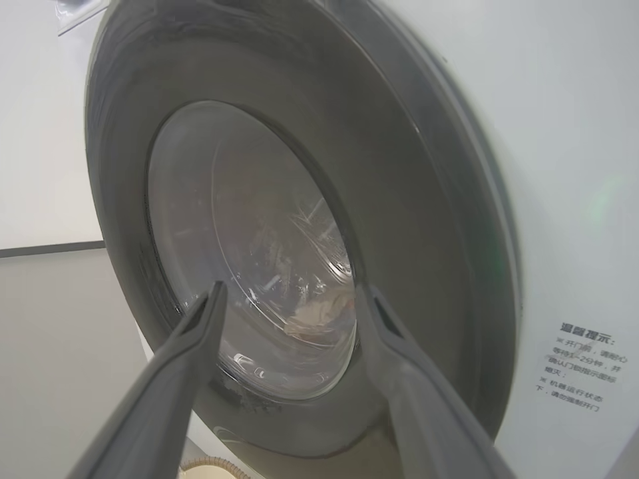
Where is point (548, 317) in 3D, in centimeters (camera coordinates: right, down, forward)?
(11.7, 4.0, 17.7)

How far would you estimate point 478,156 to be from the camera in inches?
6.44

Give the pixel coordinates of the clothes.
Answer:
(322, 317)

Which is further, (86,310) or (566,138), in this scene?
(86,310)

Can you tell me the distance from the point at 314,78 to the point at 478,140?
87 millimetres

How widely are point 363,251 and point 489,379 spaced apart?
9.5 cm

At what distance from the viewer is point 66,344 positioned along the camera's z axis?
94.3 centimetres

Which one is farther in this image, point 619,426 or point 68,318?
point 68,318

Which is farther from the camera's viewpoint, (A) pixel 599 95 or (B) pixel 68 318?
(B) pixel 68 318

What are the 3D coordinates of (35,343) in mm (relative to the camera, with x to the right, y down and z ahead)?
(-943, 343, 947)

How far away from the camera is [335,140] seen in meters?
0.18

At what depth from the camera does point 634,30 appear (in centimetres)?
13.1

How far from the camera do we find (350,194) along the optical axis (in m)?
0.19

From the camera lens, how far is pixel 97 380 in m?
0.80

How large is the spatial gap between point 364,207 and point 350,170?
0.02m

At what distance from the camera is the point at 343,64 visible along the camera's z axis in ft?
0.53

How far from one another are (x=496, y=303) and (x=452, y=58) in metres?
0.12

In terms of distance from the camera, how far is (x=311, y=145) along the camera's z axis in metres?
0.20
